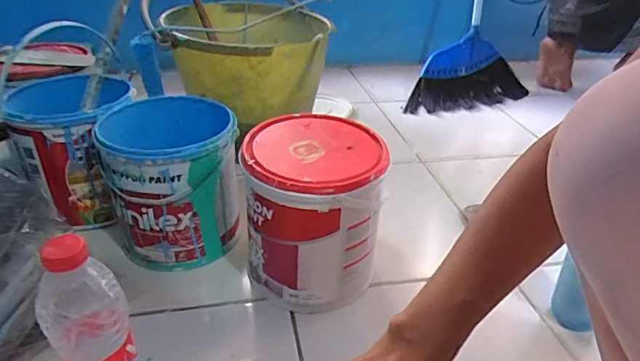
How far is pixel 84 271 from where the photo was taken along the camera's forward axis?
1.160 ft

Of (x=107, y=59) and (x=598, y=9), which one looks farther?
(x=598, y=9)

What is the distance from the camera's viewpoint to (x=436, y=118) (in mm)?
1153

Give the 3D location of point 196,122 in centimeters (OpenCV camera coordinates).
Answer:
(-18.5, -8.7, 68.8)

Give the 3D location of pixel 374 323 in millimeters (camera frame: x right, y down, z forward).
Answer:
(71, 187, 598)

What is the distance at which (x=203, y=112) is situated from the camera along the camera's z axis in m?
0.685

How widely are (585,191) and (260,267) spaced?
0.432m

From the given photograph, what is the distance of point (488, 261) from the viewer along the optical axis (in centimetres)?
35.1

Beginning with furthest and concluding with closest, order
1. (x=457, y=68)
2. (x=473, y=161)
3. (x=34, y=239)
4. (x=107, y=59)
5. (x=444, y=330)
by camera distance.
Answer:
(x=457, y=68) > (x=473, y=161) > (x=107, y=59) > (x=34, y=239) > (x=444, y=330)

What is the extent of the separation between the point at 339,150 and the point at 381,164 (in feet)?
0.202

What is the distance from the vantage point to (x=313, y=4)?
1019 mm

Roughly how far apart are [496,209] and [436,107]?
860 mm

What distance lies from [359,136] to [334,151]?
49 millimetres

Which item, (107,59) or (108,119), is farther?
(107,59)

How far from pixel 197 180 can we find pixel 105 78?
309mm

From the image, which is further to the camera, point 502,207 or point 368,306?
point 368,306

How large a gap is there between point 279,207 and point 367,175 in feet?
0.344

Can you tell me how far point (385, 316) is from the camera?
60.6 centimetres

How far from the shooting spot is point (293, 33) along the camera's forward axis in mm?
999

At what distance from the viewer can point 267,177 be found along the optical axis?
0.500 meters

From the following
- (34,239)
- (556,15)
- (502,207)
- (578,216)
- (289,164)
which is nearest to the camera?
(578,216)

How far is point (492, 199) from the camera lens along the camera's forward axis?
378 mm

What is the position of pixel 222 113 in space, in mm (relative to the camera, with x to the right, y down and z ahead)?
(-144, -100, 680)
